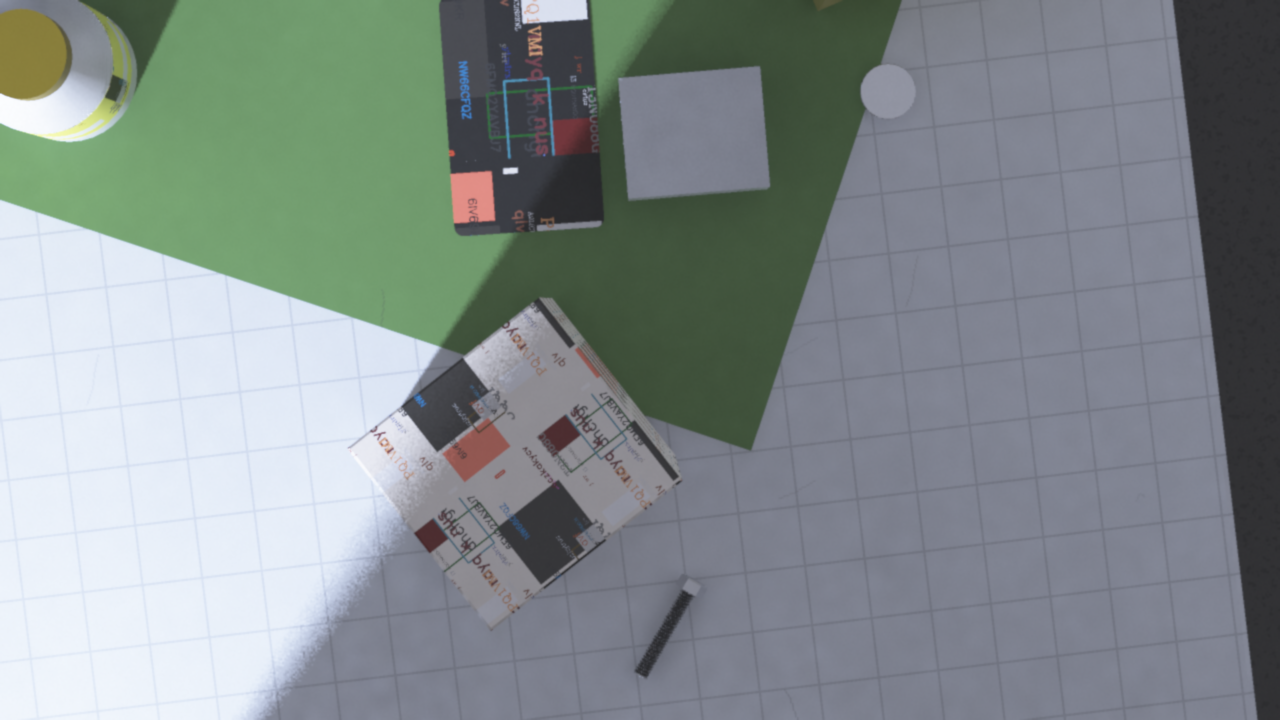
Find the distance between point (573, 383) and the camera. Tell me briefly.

Point (573, 383) sits about 1.15 meters away.

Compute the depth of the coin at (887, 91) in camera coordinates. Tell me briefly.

Maybe 1.34 meters.

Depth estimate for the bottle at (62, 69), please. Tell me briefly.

1.23 meters from the camera.

